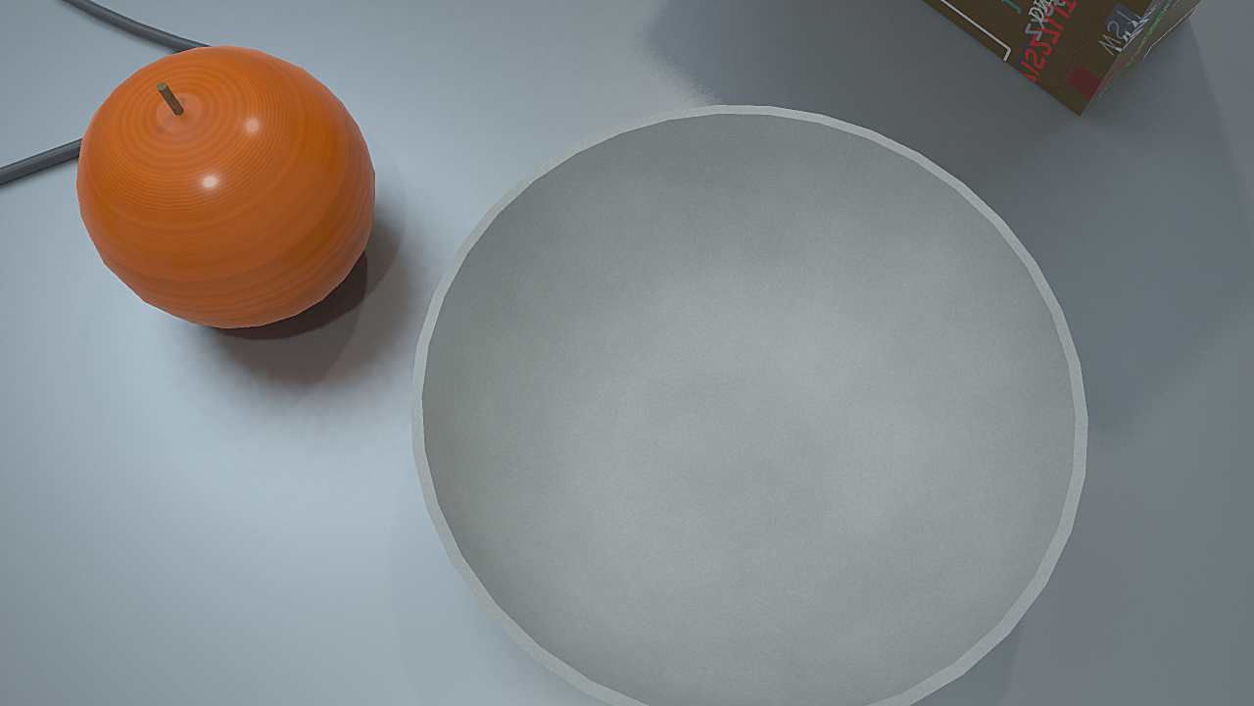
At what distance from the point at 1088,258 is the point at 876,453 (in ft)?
0.324

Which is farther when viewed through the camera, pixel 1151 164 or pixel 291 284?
pixel 1151 164

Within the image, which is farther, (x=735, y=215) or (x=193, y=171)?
(x=735, y=215)

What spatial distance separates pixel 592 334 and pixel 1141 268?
6.84 inches

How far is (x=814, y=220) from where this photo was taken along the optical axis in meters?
0.307

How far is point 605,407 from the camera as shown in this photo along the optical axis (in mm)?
303

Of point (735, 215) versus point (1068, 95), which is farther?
point (1068, 95)

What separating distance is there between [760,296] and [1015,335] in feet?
0.248

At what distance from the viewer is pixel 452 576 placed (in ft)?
0.948

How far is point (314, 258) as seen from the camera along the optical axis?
0.921 ft

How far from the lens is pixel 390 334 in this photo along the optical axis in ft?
1.048

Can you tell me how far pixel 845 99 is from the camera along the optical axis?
1.148 ft

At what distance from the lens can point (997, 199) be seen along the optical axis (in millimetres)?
333

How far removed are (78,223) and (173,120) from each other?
0.331 feet

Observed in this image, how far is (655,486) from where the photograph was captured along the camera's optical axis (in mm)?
294

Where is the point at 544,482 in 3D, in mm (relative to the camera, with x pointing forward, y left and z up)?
(287, 23, -36)

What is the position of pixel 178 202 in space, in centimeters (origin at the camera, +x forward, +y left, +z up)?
(26.0, 11.4, 3.8)
